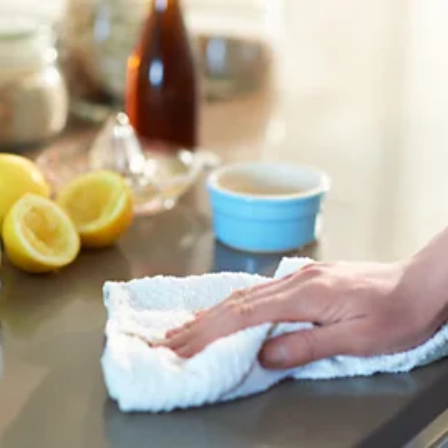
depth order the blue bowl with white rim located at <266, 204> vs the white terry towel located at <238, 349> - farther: blue bowl with white rim
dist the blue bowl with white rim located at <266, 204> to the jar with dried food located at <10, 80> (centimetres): 30.0
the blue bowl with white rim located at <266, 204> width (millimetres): 82
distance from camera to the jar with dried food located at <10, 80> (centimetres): 148.2
